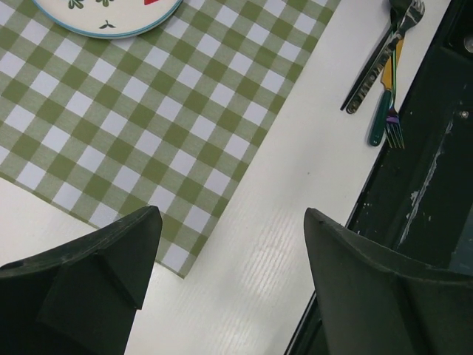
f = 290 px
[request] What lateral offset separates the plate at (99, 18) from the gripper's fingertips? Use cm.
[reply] 17.4 centimetres left
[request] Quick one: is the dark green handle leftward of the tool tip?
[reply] no
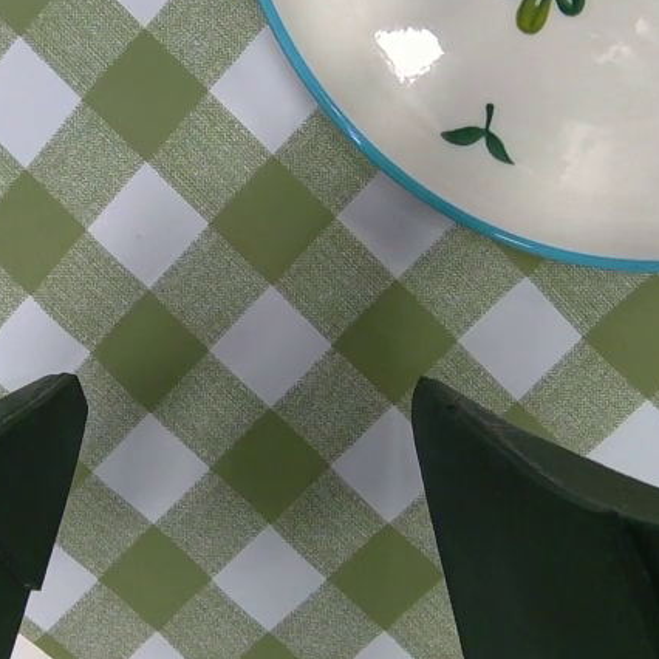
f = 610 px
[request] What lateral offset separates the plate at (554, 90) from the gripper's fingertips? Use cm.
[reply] 7.5 centimetres right
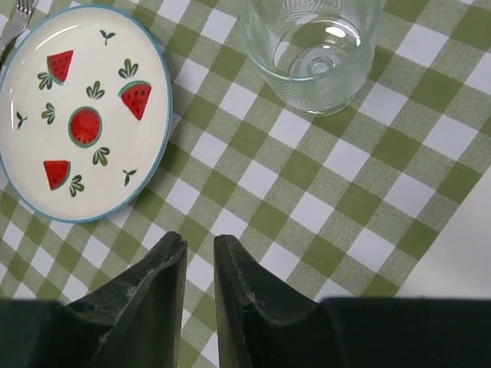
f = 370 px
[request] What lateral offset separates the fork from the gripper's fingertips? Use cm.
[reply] 20.4 centimetres left
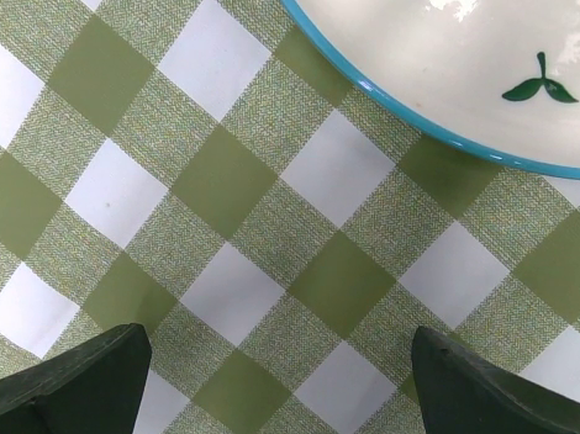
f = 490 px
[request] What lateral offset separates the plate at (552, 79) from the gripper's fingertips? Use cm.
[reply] 7.1 centimetres right
